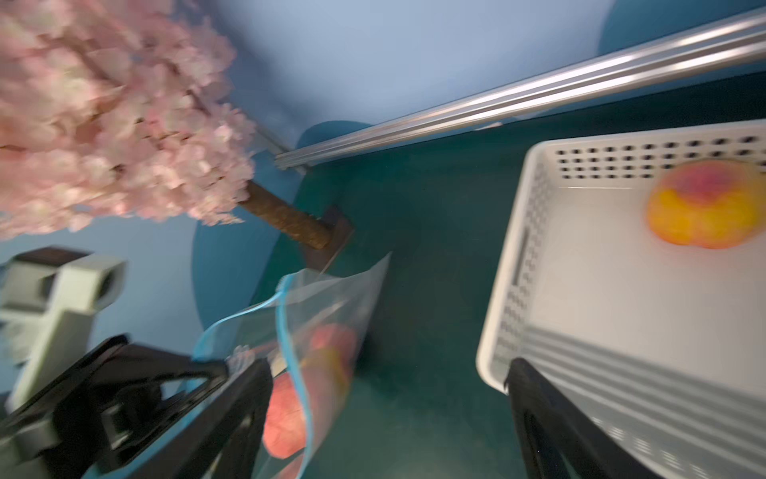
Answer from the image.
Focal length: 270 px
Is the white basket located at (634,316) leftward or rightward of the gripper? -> right
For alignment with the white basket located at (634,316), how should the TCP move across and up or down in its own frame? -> 9.7 in right / 4.2 in down
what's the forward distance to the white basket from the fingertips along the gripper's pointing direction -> around 5.5 in
